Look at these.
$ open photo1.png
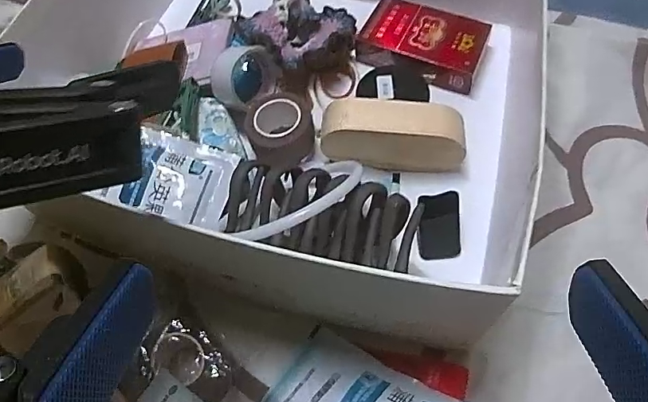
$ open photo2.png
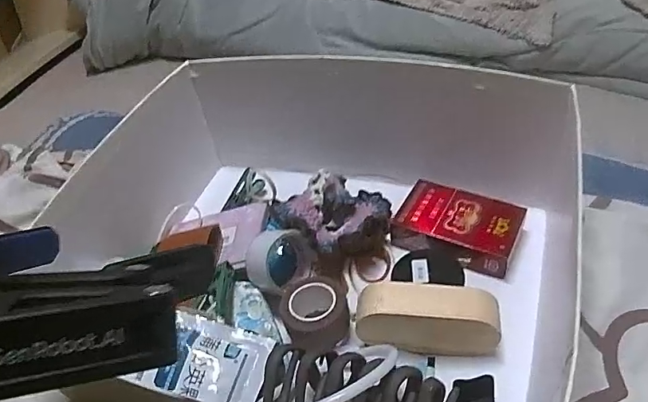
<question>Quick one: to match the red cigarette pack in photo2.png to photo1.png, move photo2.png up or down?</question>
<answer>up</answer>
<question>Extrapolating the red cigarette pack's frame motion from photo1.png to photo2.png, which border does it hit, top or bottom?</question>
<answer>bottom</answer>
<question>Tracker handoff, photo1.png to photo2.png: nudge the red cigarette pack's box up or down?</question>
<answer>down</answer>
